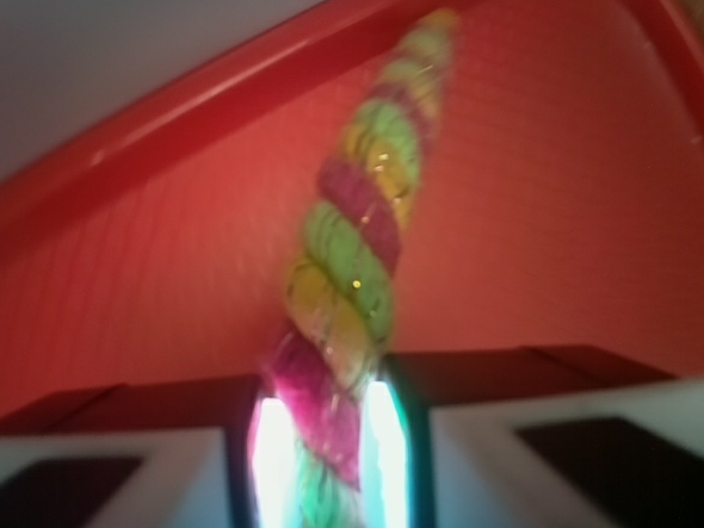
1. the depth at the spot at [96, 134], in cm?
11.4 centimeters.
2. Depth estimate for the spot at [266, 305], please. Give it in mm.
127 millimeters.
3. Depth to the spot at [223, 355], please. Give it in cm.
12.6 centimeters.
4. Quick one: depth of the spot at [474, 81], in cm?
13.9 centimeters.
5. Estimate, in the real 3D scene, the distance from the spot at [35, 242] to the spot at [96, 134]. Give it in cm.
4.0 centimeters.
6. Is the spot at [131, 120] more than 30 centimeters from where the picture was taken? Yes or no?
No.
